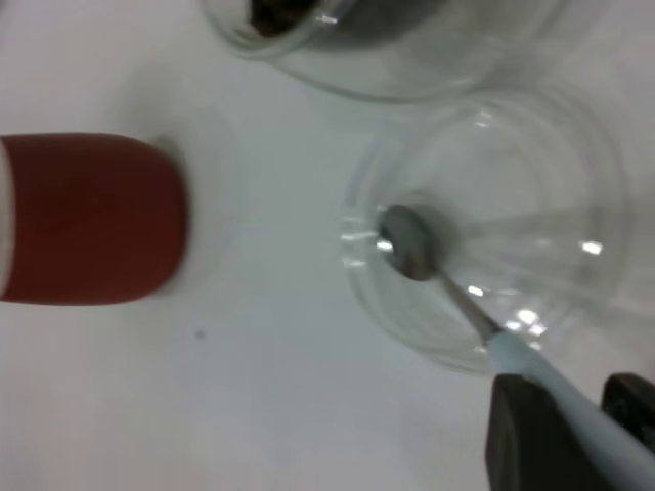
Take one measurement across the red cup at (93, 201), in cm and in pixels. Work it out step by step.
Physical size ≈ 8.8 cm
Opposite edges: (93, 134), (93, 304)
Size in the image = 304 - 134 = 170 px
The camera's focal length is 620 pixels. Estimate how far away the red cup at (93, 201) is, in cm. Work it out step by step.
Depth = focal length × physical size / size in the image = 620 × 8.8 / 170 = 32.1 cm
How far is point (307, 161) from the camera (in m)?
0.26
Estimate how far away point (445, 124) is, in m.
0.20
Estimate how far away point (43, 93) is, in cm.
51.2
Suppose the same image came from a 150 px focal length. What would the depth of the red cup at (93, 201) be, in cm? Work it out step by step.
Depth = focal length × physical size / size in the image = 150 × 8.8 / 170 = 7.8 cm
